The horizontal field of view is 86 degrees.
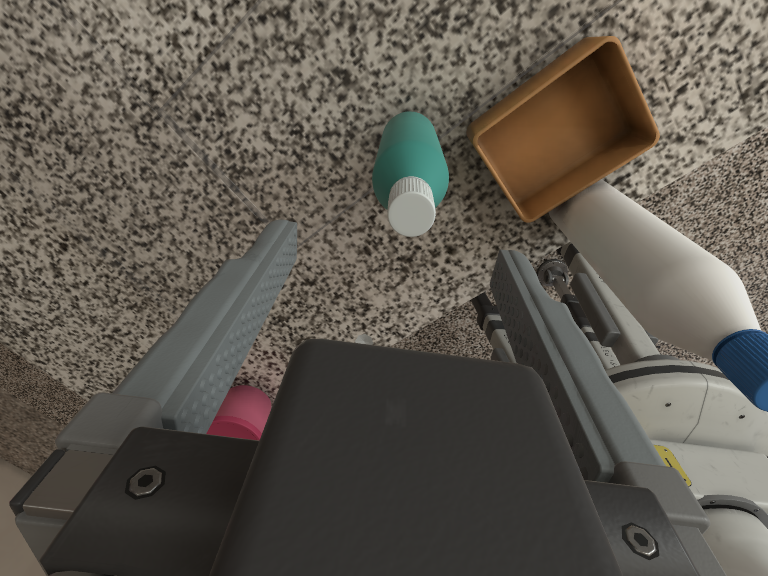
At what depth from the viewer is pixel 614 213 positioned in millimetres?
348

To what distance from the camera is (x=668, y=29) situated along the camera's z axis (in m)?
0.380

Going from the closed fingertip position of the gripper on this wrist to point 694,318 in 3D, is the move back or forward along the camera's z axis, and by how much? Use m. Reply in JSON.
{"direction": "forward", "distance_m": 0.080}

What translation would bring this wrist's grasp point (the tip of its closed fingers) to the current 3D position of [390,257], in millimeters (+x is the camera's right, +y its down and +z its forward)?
(3, -24, 344)

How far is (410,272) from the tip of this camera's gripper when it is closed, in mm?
355

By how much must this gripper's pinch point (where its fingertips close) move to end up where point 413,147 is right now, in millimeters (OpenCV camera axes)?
(15, -81, 109)

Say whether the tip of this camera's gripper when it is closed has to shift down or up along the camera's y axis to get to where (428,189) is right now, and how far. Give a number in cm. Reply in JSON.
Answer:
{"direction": "up", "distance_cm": 4.6}

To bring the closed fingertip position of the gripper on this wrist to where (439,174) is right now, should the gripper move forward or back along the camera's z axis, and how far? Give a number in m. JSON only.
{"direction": "forward", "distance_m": 0.109}

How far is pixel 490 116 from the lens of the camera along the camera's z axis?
1.289 ft

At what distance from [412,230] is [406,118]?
0.574 feet

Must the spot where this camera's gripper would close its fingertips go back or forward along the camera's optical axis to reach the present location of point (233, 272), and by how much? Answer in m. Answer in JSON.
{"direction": "back", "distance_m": 0.045}

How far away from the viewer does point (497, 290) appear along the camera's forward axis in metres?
0.160

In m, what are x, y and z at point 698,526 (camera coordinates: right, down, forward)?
(0.054, 0.041, 0.070)

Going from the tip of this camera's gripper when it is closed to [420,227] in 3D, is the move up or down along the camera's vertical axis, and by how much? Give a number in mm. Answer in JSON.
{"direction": "up", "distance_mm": 21}

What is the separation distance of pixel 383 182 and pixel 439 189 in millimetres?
38

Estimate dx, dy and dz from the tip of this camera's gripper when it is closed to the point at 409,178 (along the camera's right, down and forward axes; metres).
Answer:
(0.011, -0.053, 0.084)

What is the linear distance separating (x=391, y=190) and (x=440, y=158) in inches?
2.10

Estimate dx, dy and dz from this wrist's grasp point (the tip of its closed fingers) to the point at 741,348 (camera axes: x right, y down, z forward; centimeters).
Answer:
(18.8, 4.7, 5.3)

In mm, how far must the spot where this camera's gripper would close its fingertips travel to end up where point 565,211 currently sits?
310

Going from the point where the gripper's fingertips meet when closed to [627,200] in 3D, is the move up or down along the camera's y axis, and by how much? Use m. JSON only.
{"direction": "up", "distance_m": 0.064}
